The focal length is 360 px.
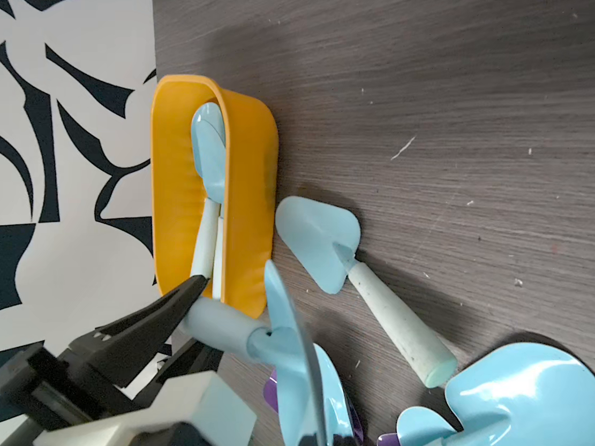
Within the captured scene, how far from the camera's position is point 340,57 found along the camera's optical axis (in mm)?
290

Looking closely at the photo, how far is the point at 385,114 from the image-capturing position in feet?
0.858

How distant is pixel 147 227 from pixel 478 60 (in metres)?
0.568

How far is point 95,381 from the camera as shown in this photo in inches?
6.93

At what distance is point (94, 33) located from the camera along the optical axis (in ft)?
1.835

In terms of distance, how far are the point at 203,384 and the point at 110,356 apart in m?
0.078

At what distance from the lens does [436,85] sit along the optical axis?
0.754ft

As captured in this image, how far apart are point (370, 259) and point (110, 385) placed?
0.187m

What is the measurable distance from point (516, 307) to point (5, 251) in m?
0.617

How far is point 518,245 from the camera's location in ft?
0.647

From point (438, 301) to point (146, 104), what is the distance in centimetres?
54.7

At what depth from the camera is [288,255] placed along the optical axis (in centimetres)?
36.6

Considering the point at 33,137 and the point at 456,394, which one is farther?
the point at 33,137

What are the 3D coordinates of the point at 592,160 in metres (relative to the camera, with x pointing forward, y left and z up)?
(0.168, -0.149, 0.029)

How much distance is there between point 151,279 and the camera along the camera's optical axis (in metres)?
0.655

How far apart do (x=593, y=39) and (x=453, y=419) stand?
227 millimetres

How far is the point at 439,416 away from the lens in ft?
0.756

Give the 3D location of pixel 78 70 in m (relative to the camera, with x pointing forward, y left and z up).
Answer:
(0.555, 0.301, 0.196)

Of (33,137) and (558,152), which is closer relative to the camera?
(558,152)

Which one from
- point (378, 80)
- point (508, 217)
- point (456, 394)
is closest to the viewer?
point (508, 217)

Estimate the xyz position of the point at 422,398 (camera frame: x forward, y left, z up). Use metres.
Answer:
(0.256, -0.095, -0.124)

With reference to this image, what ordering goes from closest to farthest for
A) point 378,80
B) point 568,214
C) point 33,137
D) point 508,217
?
1. point 568,214
2. point 508,217
3. point 378,80
4. point 33,137

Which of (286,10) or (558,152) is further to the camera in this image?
(286,10)
